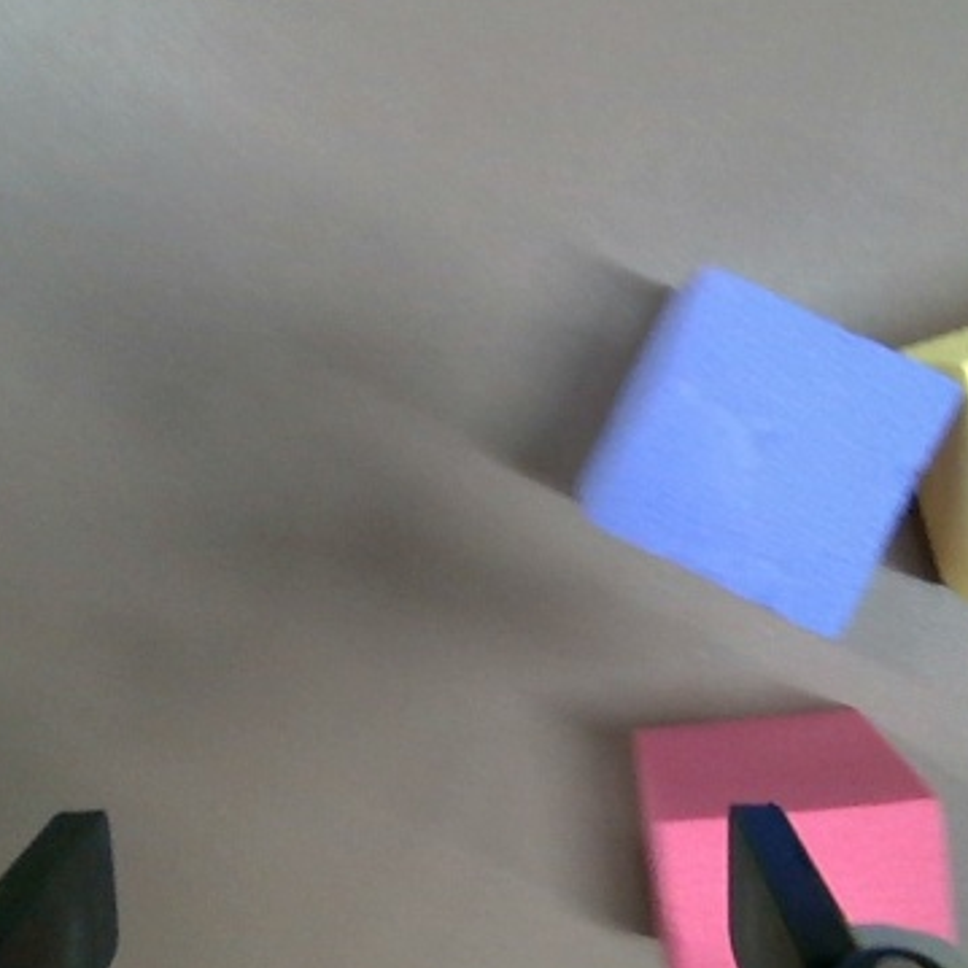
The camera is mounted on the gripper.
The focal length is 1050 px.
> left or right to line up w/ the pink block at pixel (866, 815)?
right
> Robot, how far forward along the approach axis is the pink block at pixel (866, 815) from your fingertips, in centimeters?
5.9
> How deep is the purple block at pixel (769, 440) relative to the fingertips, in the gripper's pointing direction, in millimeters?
57
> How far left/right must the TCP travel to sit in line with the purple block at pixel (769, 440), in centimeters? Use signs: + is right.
+6.9
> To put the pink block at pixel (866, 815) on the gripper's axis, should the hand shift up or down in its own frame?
down
